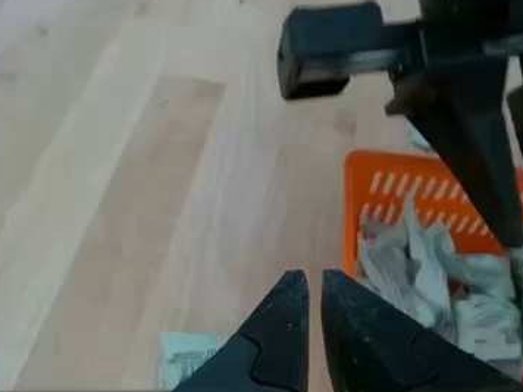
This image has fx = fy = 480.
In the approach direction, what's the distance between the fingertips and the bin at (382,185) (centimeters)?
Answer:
14.1cm
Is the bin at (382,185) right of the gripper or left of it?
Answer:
right
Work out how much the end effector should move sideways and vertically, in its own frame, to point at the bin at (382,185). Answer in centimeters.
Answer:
right by 5.0cm, down by 2.2cm
